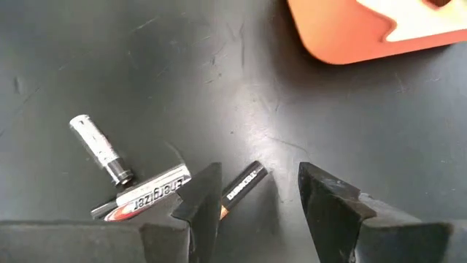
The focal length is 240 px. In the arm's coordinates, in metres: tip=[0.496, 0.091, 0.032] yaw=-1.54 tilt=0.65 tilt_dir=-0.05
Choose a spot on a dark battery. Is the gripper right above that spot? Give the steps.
Dark battery: at (244, 183)
Where the gripper would land: (251, 177)
Error right in the picture ~ -0.003 m
Error up in the picture ~ -0.004 m
Picture right, in the arm's axes = (cos(yaw), sin(yaw)) = (cos(-1.54), sin(-1.54)) = (0.031, -1.000)
Picture up, in the arm's axes = (-sin(yaw), cos(yaw)) = (1.000, 0.031)
Move = error right * picture right + error up * picture up = -0.003 * (0.031, -1.000) + (-0.004) * (1.000, 0.031) = (-0.004, 0.003) m
Target = tip + move = (0.496, 0.091) + (-0.004, 0.003) = (0.492, 0.094) m
Length of the move = sqrt((-0.004)**2 + 0.003**2) = 0.005 m
Lined up (within 0.02 m)? 0.005 < 0.02, so yes
